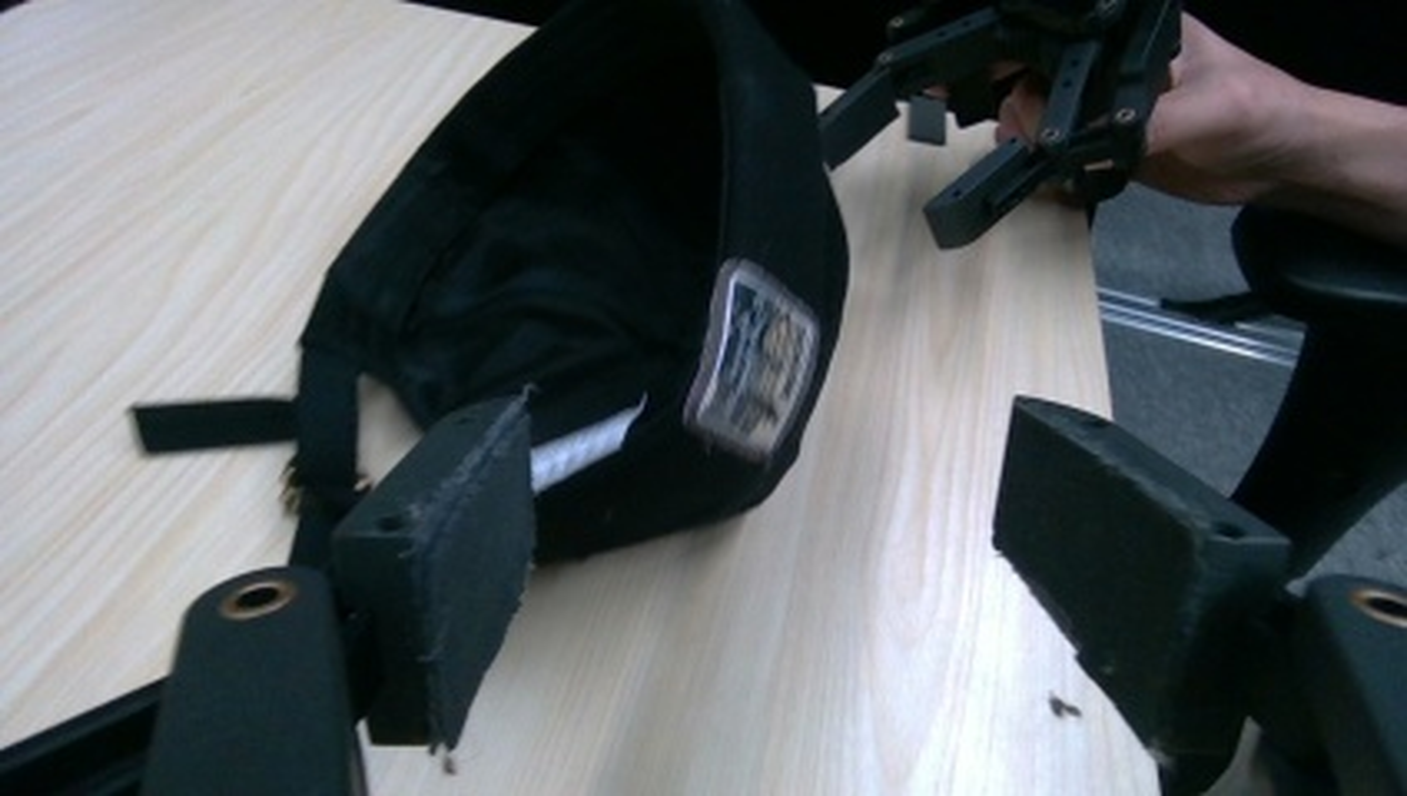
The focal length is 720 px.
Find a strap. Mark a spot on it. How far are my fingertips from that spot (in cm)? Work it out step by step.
Where the fingertips would meet: pixel (769, 439), depth ≈ 11.2 cm
Strap: pixel (217, 426), depth ≈ 23.6 cm
Forward = object depth - fingertip depth = 23.6 - 11.2 = 12.4 cm
Right of the fingertips ≈ -17.0 cm
Down from the fingertips ≈ 0.3 cm
Straight-line distance = √(forward² + right² + down²) = √(12.4² + (-17.0)² + 0.3²) = 21.0 cm
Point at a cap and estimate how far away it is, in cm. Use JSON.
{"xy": [632, 250], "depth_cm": 25.5}
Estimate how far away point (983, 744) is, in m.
0.192
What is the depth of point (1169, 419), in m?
1.167
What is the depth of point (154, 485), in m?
0.220
